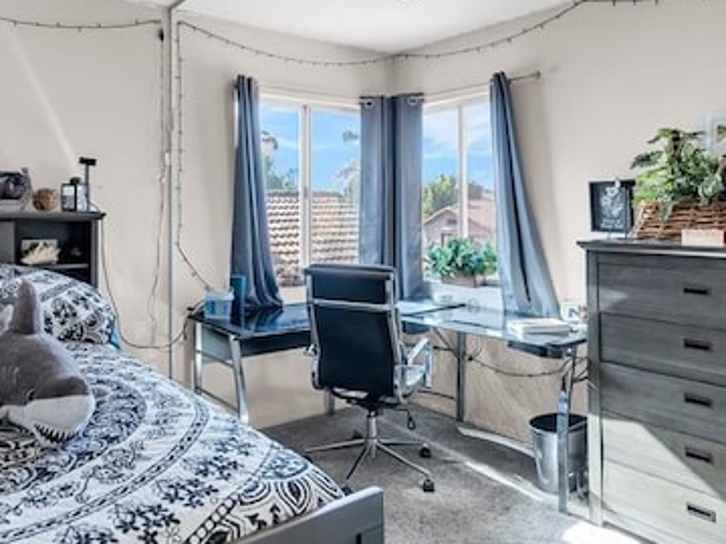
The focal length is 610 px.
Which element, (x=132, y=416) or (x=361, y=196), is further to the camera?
(x=361, y=196)

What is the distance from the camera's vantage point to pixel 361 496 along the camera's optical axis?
139 centimetres

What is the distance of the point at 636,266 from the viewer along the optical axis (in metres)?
2.64

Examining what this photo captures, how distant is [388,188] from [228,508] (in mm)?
3157

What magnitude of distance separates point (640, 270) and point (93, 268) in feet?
8.01

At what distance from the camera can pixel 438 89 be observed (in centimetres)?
408

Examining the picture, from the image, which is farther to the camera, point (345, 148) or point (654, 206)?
point (345, 148)

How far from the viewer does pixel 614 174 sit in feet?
10.8

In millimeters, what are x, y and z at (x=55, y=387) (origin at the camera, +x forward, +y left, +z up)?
(1425, 747, -278)

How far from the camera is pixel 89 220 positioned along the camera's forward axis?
281 cm

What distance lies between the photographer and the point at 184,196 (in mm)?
3434

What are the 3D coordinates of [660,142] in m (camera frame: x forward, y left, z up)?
(3.05, -1.42, 0.64)

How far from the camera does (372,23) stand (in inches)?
142

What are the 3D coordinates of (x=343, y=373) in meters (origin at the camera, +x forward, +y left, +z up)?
(3.11, 0.11, -0.50)

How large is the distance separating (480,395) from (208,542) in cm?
299

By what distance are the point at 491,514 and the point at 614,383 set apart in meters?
0.79

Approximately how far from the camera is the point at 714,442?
2.48 metres

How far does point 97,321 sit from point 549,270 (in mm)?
2438

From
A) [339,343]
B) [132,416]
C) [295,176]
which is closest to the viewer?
[132,416]

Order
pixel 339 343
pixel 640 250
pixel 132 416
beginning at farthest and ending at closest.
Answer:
pixel 339 343, pixel 640 250, pixel 132 416

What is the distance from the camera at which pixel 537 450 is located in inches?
124

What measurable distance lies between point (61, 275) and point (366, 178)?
216cm

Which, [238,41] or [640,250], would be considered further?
[238,41]
